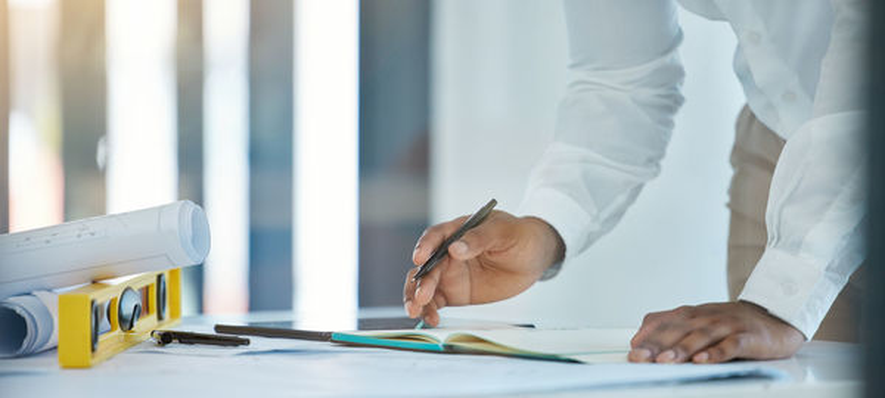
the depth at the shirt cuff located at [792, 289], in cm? Roughly 119.3 cm.
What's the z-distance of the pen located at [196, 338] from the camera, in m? I'd say 1.208 m.
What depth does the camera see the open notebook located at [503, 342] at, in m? About 1.182 m.
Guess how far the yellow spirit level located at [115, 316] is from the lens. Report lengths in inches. It's roughly 46.1 in from the lens.
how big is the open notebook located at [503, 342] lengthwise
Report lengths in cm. I'd put the open notebook located at [503, 342] at 26.9 cm.
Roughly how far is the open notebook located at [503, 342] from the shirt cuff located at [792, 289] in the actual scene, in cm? I'd say 26.9 cm.
